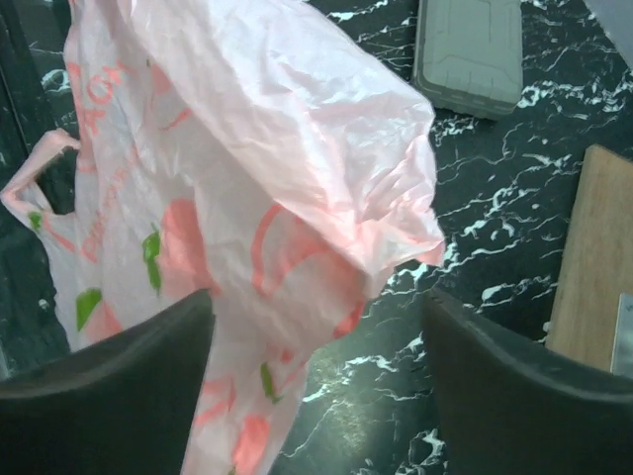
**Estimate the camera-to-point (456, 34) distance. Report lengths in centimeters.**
48.2

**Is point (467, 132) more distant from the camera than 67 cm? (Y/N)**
N

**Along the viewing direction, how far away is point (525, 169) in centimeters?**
49.8

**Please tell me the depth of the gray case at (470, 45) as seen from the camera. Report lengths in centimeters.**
48.0

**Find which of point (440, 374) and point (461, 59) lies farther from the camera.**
point (461, 59)

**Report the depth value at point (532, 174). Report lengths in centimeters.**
49.8

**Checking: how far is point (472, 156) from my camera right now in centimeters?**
49.2

